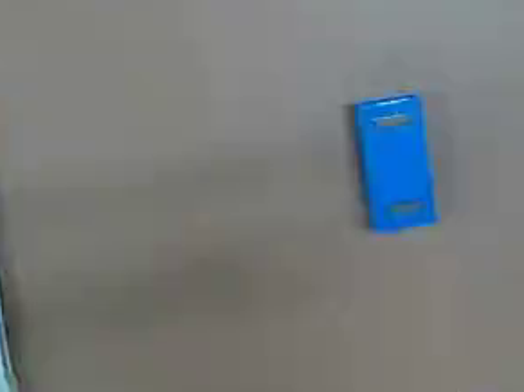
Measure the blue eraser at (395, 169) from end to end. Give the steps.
Real size ≈ 11.2 cm
Edges: (386, 95), (403, 229)
Size in the image = √((403 - 386)² + (229 - 95)²) = 135 px
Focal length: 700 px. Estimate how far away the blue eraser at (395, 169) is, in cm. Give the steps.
Depth = focal length × real size / size in the image = 700 × 11.2 / 135 = 58.1 cm
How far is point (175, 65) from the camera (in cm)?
58.9
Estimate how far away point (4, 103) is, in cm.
59.4
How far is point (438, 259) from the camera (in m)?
0.61
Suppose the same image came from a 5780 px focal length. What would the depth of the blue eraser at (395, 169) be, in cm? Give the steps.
Depth = focal length × real size / size in the image = 5780 × 11.2 / 135 = 479.5 cm
